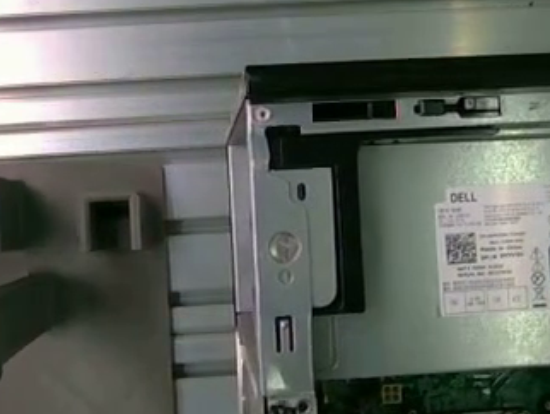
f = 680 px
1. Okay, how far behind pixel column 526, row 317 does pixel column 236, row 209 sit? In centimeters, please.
It's 13.8cm farther away.
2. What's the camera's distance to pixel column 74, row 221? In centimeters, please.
Somewhere near 36.3cm.
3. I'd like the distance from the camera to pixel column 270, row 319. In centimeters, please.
The camera is 21.0cm from pixel column 270, row 319.
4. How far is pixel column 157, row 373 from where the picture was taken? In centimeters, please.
Depth: 36.8cm.
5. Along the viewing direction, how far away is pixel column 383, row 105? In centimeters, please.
The depth is 21.7cm.
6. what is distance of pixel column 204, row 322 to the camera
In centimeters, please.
Looks like 37.6cm.
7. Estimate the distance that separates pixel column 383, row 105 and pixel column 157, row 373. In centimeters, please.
The distance is about 21.8cm.
